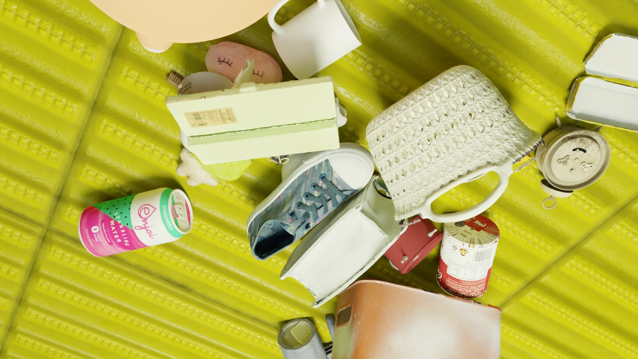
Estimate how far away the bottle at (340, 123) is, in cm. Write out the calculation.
Edge pixels: (277, 164), (342, 106)
Actual size ≈ 12.8 cm
Apparent size = √((342 − 277)² + (164 − 106)²) = 87 px
Focal length ≈ 460 px
Depth = focal length × actual size ÷ apparent size = 460 × 12.8 ÷ 87 = 67.7 cm
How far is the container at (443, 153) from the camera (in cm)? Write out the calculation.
Edge pixels: (394, 218), (529, 128)
Actual size ≈ 20.2 cm
Apparent size = √((529 − 394)² + (218 − 128)²) = 162 px
Depth = focal length × actual size ÷ apparent size = 460 × 20.2 ÷ 162 = 57.4 cm
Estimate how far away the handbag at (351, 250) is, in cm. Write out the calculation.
Edge pixels: (280, 278), (383, 189)
Actual size ≈ 21.4 cm
Apparent size = √((383 − 280)² + (278 − 189)²) = 136 px
Depth = focal length × actual size ÷ apparent size = 460 × 21.4 ÷ 136 = 72.4 cm
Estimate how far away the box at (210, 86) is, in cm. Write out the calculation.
Edge pixels: (253, 61), (180, 137)
Actual size ≈ 13.6 cm
Apparent size = √((253 − 180)² + (137 − 61)²) = 105 px
Depth = focal length × actual size ÷ apparent size = 460 × 13.6 ÷ 105 = 59.6 cm
